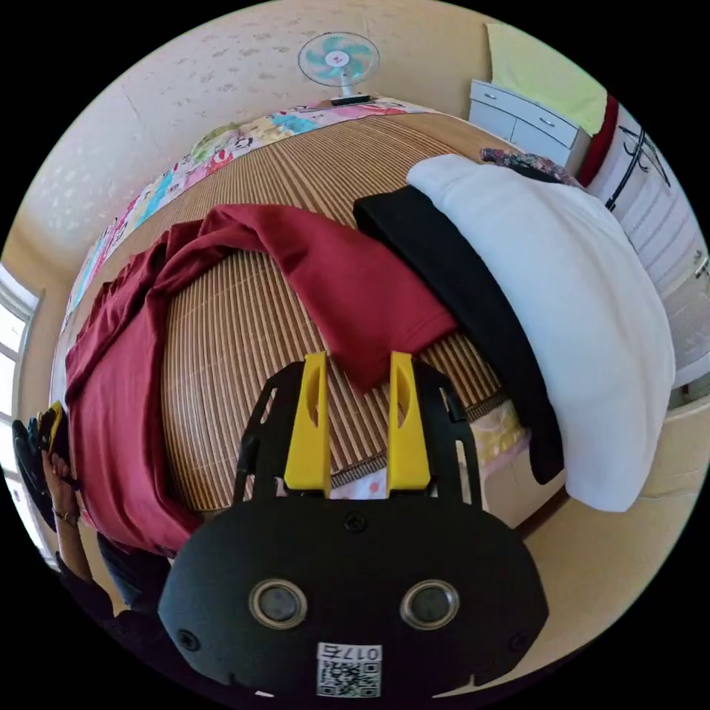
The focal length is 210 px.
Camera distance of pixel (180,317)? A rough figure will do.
approximately 0.22 m
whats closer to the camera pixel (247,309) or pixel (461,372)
pixel (461,372)
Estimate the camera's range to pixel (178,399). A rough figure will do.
approximately 0.18 m
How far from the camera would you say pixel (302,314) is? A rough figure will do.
approximately 0.20 m
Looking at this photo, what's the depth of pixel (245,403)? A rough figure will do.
approximately 0.18 m
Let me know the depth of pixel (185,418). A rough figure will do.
approximately 0.18 m
